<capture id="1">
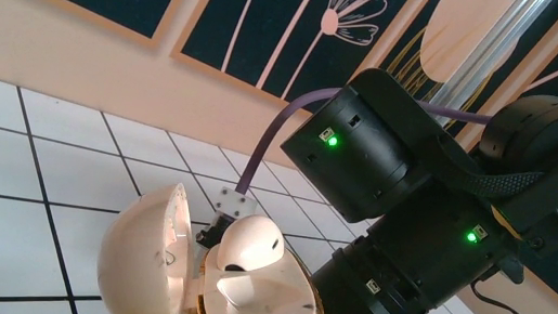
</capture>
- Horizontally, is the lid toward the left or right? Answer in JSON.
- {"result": "left"}
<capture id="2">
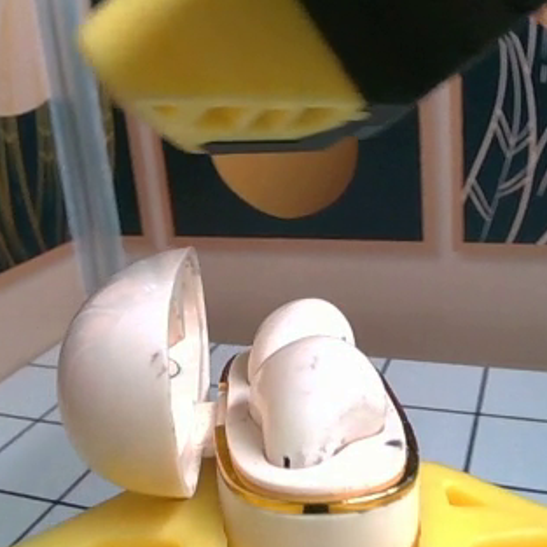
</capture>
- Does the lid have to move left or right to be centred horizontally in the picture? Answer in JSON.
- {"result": "right"}
